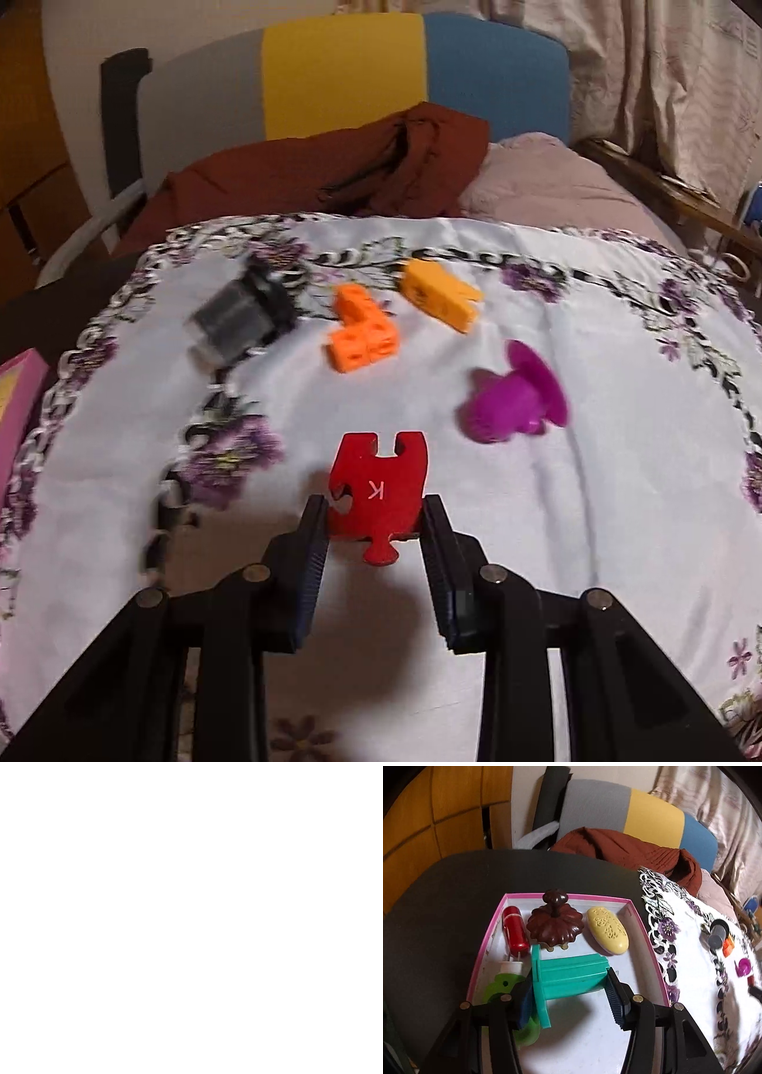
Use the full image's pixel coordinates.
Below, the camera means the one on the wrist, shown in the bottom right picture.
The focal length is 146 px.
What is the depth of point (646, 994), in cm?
14.1
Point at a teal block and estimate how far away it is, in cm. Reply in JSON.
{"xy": [570, 975], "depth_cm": 10.4}
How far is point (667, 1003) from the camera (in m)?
0.111
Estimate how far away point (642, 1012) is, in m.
0.062
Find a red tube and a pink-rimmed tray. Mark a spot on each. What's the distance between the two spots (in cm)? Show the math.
Red tube: at (514, 929), depth ≈ 16.3 cm
Pink-rimmed tray: at (639, 923), depth ≈ 18.0 cm
Offset across the image ≈ 15.8 cm
Depth offset = 18.0 − 16.3 = 1.7 cm
Total distance = √(offset across the image² + depth offset²) = √(15.8² + 1.7²) = 15.9 cm
